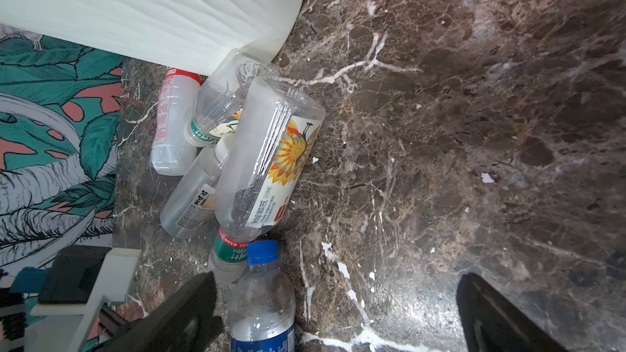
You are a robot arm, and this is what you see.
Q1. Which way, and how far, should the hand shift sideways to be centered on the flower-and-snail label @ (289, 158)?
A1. 4.1 centimetres left

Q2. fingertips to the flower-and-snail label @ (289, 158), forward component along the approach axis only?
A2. 12.4 centimetres

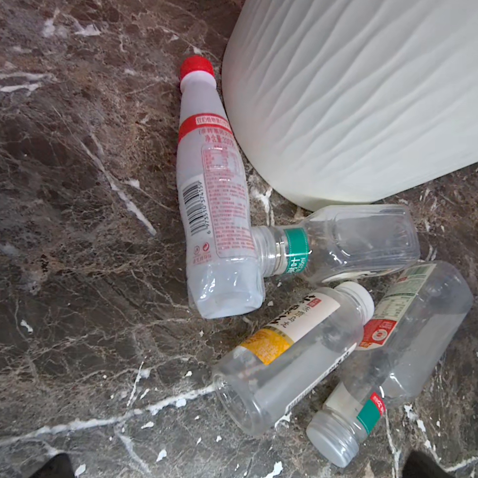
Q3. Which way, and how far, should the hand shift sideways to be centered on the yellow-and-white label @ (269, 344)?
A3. 2.4 centimetres right

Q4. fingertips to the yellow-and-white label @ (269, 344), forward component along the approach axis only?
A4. 13.5 centimetres

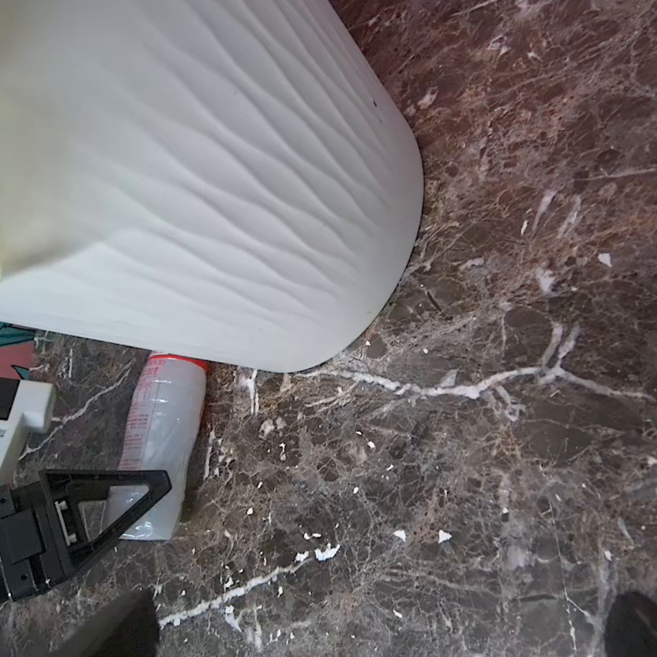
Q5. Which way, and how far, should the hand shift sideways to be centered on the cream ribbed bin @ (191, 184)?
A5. 7.5 centimetres left

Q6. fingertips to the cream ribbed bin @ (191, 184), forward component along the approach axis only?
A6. 12.5 centimetres

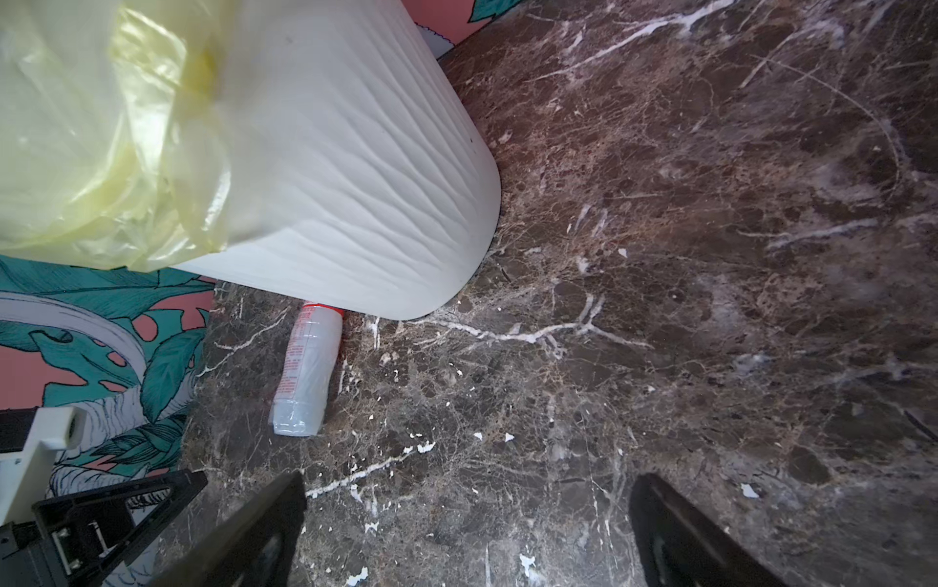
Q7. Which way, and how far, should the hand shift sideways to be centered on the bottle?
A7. 16.9 centimetres left

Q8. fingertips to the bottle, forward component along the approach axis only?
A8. 21.5 centimetres

